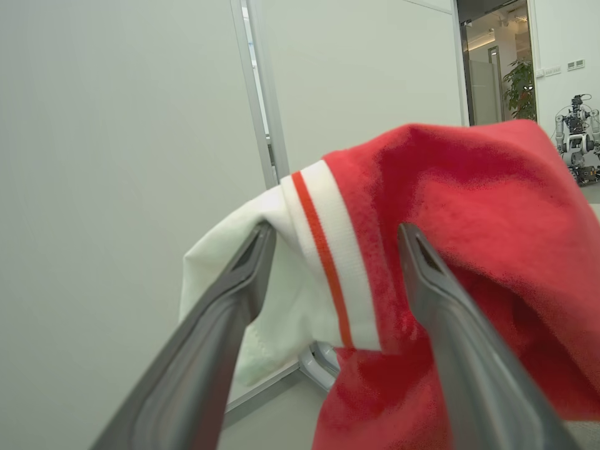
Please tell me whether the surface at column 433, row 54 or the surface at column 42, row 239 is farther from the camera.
surface at column 433, row 54
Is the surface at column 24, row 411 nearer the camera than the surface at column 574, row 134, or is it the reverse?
surface at column 24, row 411
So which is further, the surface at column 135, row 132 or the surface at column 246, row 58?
surface at column 246, row 58
